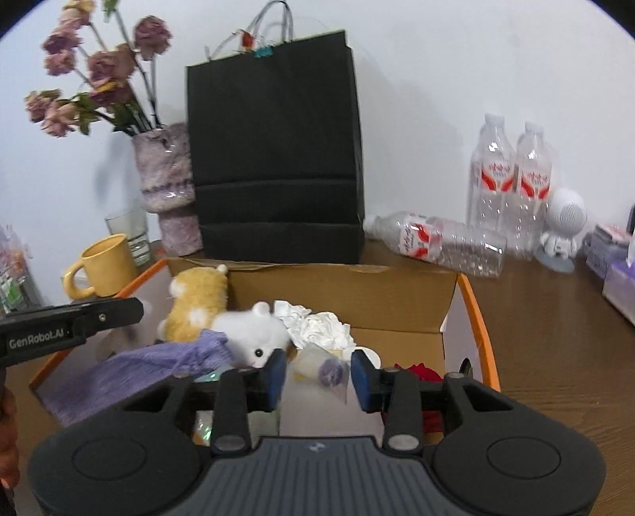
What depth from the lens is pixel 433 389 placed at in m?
0.09

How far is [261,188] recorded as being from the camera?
1.285 feet

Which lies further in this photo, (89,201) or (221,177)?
(89,201)

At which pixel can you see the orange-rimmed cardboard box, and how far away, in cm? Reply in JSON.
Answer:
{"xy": [474, 314], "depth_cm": 19.1}

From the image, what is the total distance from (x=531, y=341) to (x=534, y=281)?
0.15 metres

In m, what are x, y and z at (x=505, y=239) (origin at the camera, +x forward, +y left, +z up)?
(0.343, -0.257, 0.063)

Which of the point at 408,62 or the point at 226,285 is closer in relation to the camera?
the point at 226,285

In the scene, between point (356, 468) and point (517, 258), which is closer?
point (356, 468)

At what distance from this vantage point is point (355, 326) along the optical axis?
296mm

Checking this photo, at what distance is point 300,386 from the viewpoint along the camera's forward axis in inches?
7.42

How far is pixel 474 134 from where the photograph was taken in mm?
372

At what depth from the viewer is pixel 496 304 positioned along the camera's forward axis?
1.014 feet

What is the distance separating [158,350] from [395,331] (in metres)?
0.22

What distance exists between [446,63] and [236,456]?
0.51 metres

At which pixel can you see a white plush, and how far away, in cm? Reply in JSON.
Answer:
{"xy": [253, 330], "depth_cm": 23.7}

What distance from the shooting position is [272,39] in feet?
1.18

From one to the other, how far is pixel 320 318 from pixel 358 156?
23.1 centimetres

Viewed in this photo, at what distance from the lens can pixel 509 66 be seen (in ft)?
0.94

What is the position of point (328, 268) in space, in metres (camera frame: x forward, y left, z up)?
(0.270, -0.009, 0.016)
